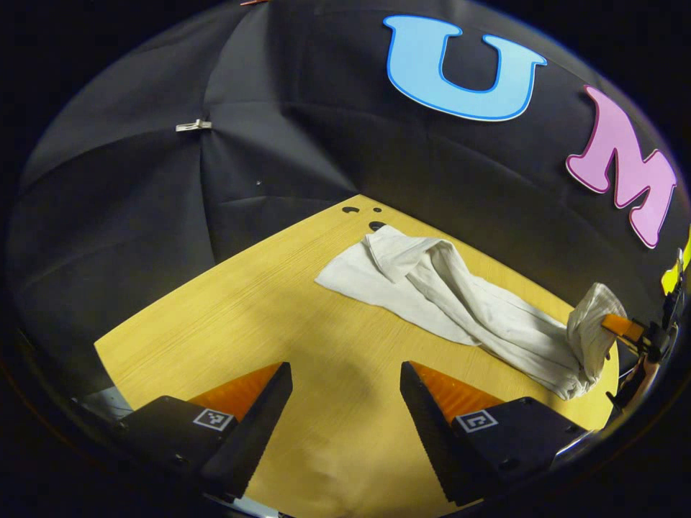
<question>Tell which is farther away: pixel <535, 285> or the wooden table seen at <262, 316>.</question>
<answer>It would be pixel <535, 285>.</answer>
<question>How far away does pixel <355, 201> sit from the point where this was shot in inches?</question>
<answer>Pixel <355, 201> sits about 26.3 inches away.</answer>
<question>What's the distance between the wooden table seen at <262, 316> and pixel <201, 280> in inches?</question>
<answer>Somewhere around 5.6 inches.</answer>
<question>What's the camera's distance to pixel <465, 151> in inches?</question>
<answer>It's roughly 15.1 inches from the lens.</answer>
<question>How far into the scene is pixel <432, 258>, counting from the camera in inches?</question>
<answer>That's 15.7 inches.</answer>
